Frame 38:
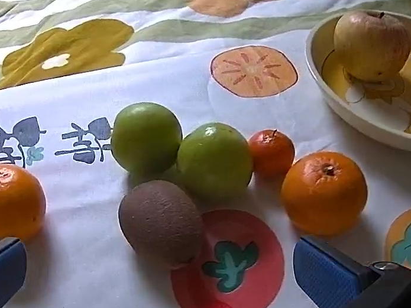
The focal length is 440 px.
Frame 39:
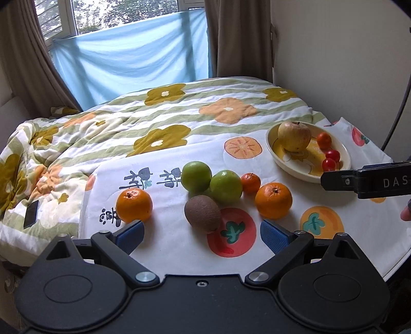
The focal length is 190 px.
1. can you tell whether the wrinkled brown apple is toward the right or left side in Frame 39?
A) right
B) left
A
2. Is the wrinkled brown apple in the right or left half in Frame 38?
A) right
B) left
A
